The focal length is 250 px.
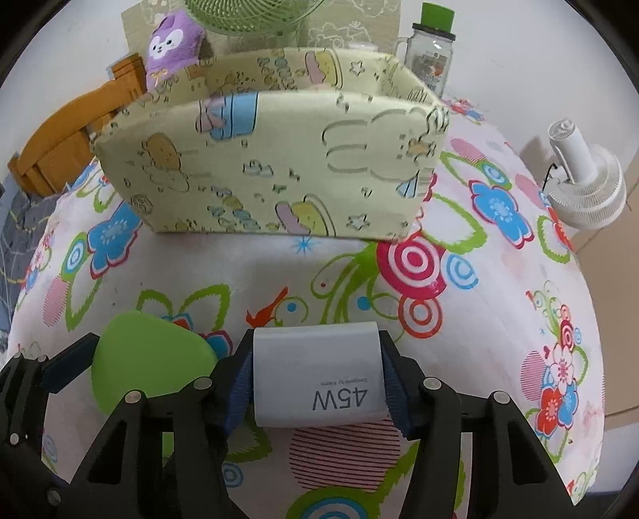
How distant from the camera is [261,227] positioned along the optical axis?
0.493ft

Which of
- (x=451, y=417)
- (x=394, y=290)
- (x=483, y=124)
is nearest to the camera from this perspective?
(x=451, y=417)

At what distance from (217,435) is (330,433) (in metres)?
0.067

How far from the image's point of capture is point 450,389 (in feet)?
0.226

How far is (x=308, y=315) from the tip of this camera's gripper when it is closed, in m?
0.017

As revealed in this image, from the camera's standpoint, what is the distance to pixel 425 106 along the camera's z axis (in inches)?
3.02

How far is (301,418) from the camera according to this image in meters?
0.085

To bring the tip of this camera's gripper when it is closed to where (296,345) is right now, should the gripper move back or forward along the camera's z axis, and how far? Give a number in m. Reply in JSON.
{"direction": "back", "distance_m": 0.031}

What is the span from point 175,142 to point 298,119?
58 mm

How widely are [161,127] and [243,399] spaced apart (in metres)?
0.121

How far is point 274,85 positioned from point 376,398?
9.96 inches

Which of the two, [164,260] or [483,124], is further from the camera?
[483,124]

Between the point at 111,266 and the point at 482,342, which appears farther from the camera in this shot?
the point at 111,266

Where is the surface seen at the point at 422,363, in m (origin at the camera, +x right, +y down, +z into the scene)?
(0.059, 0.050, 0.124)

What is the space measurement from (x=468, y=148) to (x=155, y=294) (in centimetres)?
35.6

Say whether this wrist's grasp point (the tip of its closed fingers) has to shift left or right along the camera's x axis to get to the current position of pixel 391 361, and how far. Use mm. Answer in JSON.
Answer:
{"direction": "right", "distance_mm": 28}

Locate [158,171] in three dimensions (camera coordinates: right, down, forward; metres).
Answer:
(-0.087, -0.056, 0.105)

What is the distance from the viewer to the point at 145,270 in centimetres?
15.2

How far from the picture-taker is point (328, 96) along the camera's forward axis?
0.076m

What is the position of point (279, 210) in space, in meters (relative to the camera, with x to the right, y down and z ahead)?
(-0.022, -0.035, 0.134)

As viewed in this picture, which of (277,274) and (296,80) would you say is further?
(296,80)

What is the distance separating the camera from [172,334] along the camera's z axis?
0.357 feet

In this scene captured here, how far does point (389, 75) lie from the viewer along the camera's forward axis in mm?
143

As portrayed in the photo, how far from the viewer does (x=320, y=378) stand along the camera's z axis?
0.092 meters

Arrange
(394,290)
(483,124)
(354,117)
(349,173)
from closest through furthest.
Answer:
(354,117), (349,173), (394,290), (483,124)

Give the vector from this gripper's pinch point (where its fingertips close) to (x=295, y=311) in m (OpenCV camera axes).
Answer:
(-0.014, -0.015, 0.010)

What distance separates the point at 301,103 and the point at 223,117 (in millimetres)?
33
